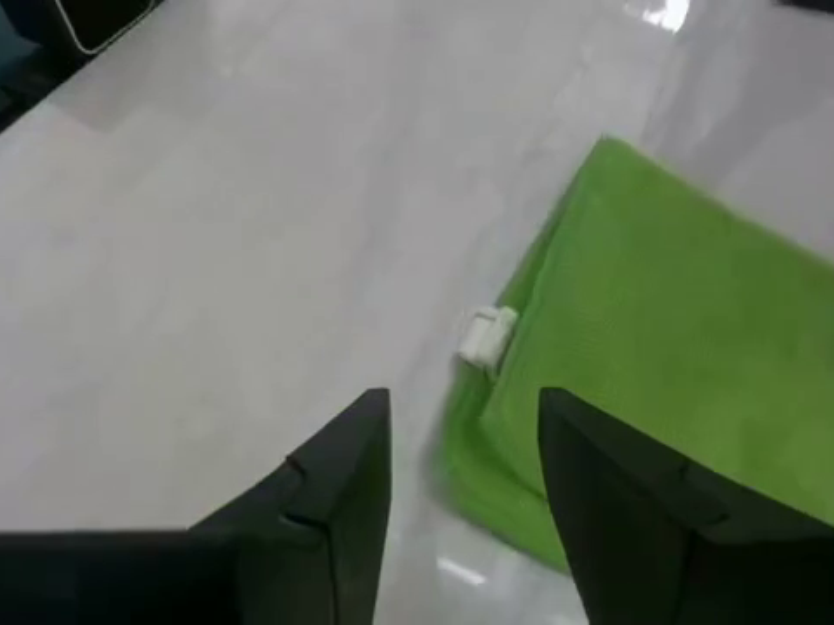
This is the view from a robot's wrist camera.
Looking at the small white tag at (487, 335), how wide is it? The width of the small white tag at (487, 335) is 0.015 m.
